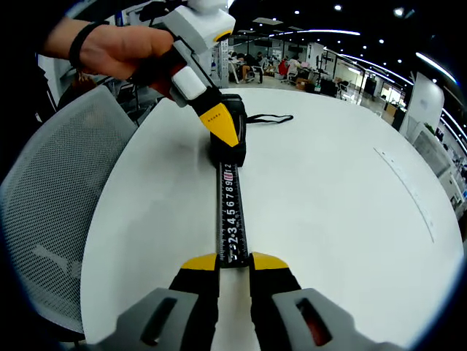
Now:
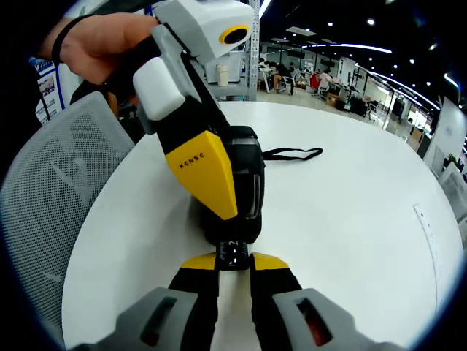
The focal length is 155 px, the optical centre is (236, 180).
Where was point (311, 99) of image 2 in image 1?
[281, 85]
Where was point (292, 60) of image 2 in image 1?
[260, 49]
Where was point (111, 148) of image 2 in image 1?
[117, 133]
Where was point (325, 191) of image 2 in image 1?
[292, 137]
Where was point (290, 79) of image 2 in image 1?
[259, 68]
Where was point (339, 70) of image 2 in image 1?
[308, 55]
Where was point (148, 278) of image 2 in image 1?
[177, 199]
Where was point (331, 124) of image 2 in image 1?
[296, 99]
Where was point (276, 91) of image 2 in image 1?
[245, 81]
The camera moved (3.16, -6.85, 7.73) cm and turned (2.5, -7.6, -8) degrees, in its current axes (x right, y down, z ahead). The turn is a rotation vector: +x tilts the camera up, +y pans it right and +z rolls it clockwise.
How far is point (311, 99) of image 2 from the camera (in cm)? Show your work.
Same point in image 1: (281, 85)
Lens distortion: too large to triangulate
Depth: about 350.6 cm
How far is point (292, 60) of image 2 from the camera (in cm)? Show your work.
Same point in image 1: (260, 49)
Lens distortion: too large to triangulate
Depth: about 402.3 cm
